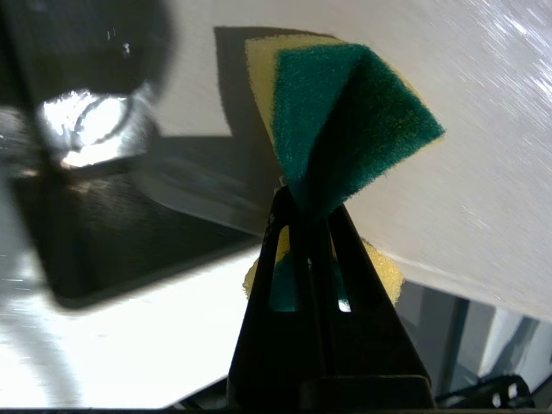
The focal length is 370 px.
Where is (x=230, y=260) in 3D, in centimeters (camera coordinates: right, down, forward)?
(-2.9, 3.5, 24.3)

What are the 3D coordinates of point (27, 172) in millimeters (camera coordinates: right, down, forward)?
(-115, -16, 173)

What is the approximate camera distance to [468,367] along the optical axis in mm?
570

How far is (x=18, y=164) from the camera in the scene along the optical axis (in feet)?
0.553

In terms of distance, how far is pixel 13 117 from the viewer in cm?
16.2

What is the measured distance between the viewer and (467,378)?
578 mm

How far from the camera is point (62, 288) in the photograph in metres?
0.192

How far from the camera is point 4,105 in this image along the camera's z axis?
6.28 inches

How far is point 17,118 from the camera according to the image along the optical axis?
0.538ft

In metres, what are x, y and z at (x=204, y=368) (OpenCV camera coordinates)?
(-0.050, 0.113, 0.260)

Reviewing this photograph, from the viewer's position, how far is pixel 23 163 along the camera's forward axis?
0.170 meters

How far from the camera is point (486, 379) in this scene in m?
0.606
